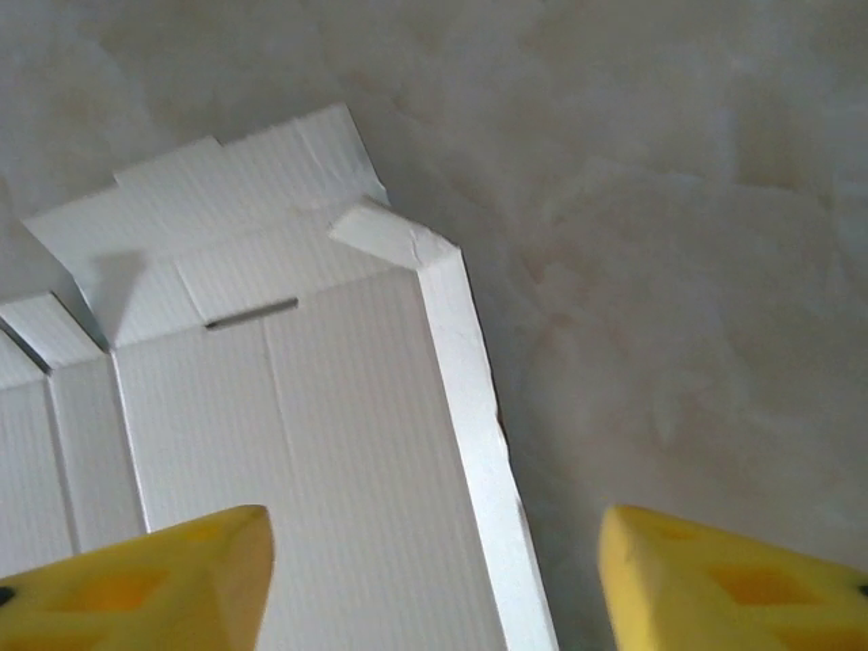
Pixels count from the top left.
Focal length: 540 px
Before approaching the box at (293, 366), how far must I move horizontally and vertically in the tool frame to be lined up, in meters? 0.053 m to the left, then 0.027 m down.
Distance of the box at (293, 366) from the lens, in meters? About 0.201 m.
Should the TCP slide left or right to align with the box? Left.
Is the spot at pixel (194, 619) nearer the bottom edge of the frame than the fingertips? Yes.
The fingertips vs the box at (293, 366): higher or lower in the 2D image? Lower.
